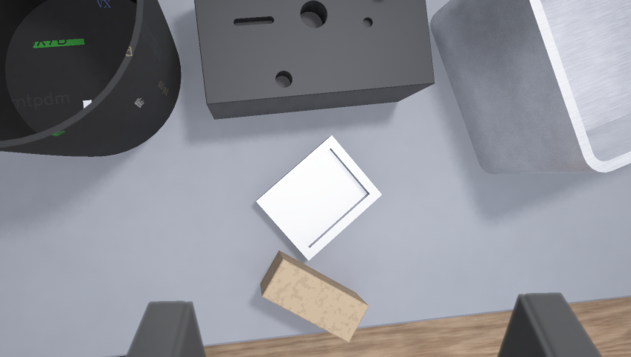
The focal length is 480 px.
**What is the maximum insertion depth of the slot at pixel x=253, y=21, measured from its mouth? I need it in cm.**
0.8

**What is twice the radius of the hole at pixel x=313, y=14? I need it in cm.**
1.8

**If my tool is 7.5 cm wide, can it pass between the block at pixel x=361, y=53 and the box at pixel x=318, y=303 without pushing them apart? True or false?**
true

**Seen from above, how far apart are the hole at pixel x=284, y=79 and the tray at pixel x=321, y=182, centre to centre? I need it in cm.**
8.4

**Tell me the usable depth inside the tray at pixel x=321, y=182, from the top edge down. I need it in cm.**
0.9

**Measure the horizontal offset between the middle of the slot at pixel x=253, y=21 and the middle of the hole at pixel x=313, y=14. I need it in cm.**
3.8

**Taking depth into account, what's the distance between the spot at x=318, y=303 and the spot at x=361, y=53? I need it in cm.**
17.3

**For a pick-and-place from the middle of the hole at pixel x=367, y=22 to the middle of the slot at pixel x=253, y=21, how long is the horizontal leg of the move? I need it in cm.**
7.3

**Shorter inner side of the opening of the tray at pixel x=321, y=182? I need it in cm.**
4.7

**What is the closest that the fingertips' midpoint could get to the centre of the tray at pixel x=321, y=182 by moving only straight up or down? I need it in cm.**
3.9

